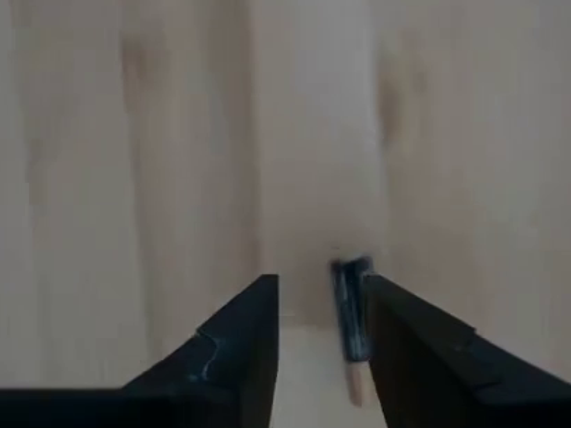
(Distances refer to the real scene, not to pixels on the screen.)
From the spot at (507, 247) to the spot at (379, 186) it is 4.6 cm.
Measured from the camera, the spot at (459, 262) is 15.1 cm away.
Between the spot at (89, 50) and the spot at (507, 247), the more distant from the lens is the spot at (89, 50).
In this image, the depth of the spot at (71, 40) is roughly 17.5 cm.
The picture puts the spot at (268, 85) at a depth of 16.1 cm.
From the lens, the spot at (379, 186) is about 15.5 cm away.
